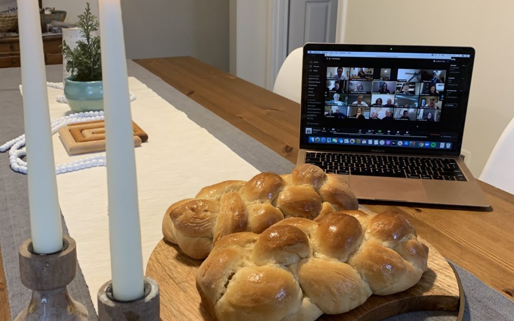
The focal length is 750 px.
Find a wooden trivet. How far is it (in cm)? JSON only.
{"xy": [92, 136], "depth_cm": 135.2}
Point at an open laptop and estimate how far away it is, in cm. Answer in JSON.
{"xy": [390, 120], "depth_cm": 126.0}
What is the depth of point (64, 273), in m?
0.71
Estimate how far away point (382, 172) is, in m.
1.21
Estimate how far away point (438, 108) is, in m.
1.25
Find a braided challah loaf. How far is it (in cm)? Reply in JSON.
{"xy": [309, 266], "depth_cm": 85.3}
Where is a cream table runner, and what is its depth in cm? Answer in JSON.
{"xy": [156, 178], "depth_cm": 122.9}
